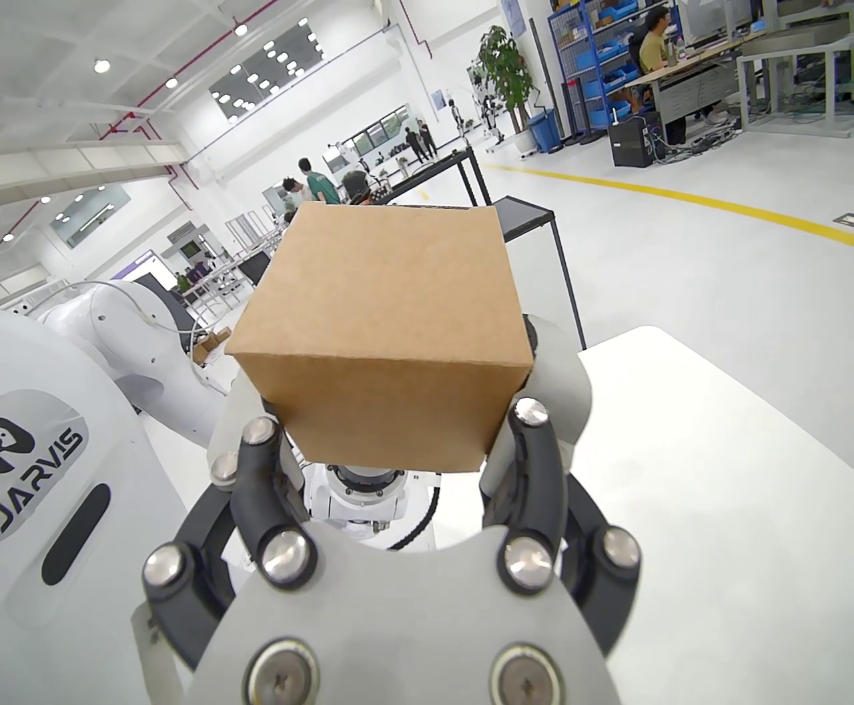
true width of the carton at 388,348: 7.7 cm
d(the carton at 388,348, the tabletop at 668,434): 63.7 cm
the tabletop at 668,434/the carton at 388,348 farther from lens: the tabletop
